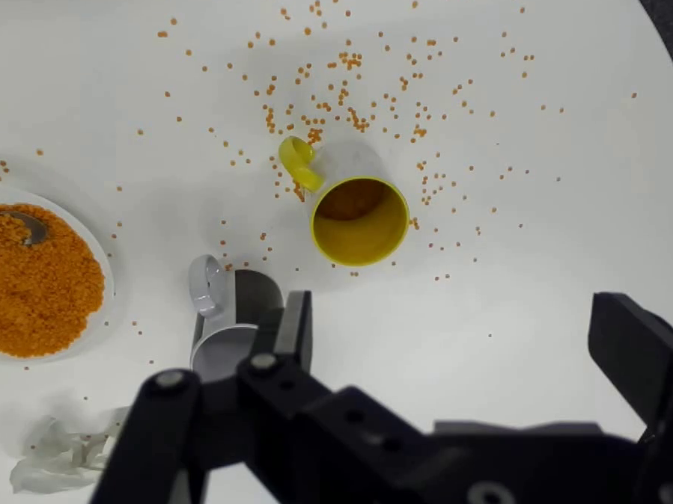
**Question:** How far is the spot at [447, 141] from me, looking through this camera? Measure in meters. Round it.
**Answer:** 0.50 m

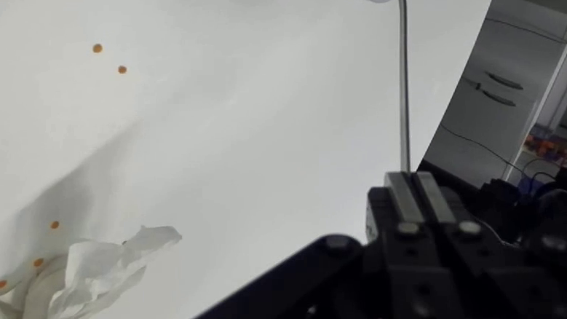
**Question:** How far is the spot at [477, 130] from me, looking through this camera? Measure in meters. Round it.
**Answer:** 2.46 m

